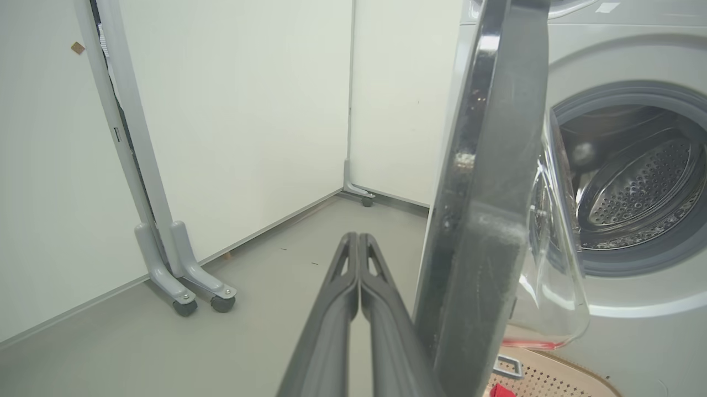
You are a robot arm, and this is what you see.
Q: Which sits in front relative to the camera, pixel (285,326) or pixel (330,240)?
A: pixel (285,326)
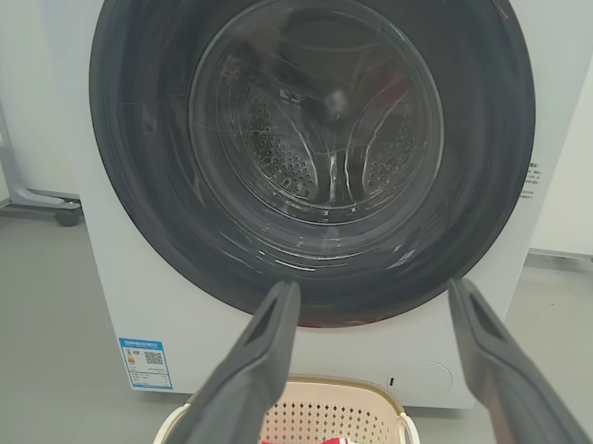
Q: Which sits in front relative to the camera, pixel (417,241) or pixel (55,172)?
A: pixel (417,241)
